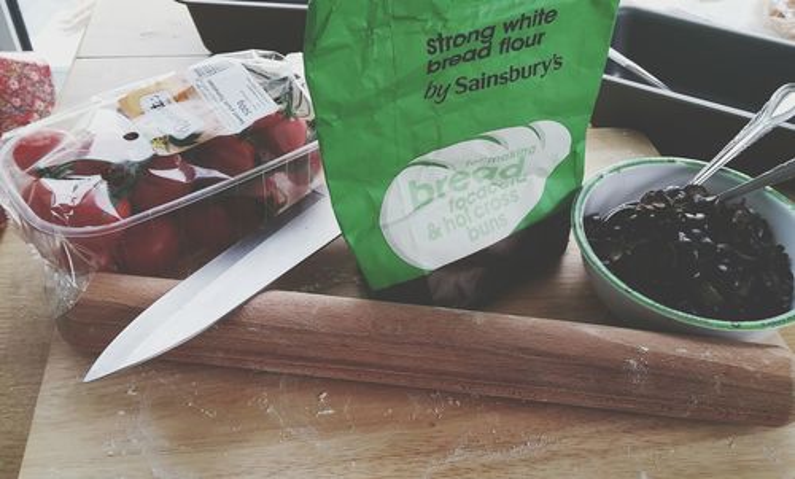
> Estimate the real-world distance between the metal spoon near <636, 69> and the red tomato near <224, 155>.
0.320m
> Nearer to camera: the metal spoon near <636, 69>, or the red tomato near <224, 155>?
the red tomato
